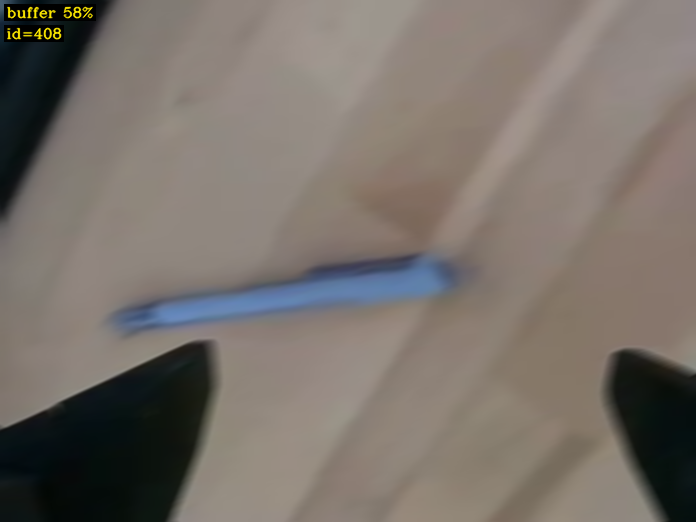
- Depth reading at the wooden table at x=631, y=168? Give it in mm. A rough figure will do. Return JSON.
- {"value_mm": 184}
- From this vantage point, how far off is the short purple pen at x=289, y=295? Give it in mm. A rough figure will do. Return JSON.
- {"value_mm": 204}
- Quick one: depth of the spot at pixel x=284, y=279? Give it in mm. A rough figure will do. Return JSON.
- {"value_mm": 206}
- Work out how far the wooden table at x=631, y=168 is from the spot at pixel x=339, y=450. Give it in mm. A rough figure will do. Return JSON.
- {"value_mm": 145}
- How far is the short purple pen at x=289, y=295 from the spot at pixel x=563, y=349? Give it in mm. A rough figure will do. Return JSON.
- {"value_mm": 100}
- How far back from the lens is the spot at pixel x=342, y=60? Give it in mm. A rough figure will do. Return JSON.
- {"value_mm": 196}
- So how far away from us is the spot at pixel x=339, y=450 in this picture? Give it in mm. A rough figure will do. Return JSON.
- {"value_mm": 209}
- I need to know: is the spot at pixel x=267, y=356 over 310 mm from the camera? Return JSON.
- {"value": false}
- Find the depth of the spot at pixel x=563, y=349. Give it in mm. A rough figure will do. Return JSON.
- {"value_mm": 193}
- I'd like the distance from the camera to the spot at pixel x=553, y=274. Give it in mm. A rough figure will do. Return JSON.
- {"value_mm": 191}
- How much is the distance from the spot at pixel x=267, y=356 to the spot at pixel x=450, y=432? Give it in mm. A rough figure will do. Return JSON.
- {"value_mm": 74}
